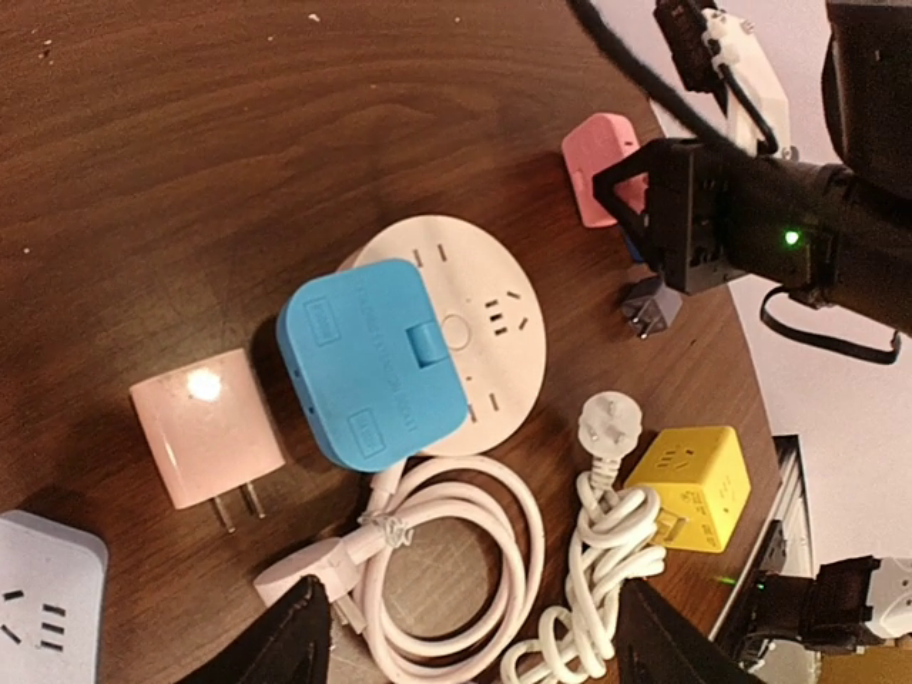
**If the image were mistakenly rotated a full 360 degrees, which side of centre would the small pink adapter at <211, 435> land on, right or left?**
left

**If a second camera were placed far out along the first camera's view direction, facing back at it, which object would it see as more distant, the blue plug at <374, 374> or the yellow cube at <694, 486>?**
the blue plug

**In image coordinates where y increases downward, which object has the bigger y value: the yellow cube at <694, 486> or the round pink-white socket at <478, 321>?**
the yellow cube

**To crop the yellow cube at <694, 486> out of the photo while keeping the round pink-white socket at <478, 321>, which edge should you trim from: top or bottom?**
bottom

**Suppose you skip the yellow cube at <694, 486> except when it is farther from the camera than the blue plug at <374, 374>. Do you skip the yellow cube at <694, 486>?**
no

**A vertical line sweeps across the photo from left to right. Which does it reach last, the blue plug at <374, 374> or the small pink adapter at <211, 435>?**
the blue plug

